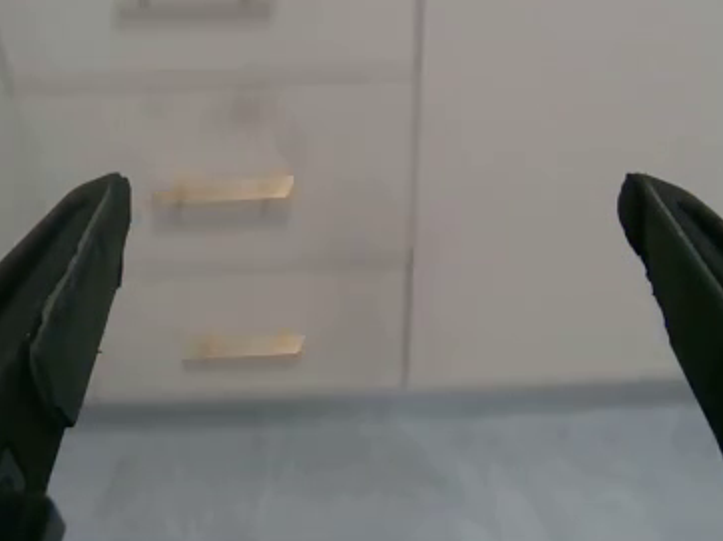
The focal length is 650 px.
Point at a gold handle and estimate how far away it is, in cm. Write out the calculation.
Position in the image: (210, 348)
Endpoints: (188, 349), (302, 346)
Size in pixels = sqrt((302 - 188)^2 + (349 - 346)^2) = 114 px
Physical size: about 15.0 cm
Distance = focal length * physical size / size in pixels = 650 * 15.0 / 114 = 85.5 cm
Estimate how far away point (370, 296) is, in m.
0.800
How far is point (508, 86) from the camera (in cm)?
66.3
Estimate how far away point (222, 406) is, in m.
0.997
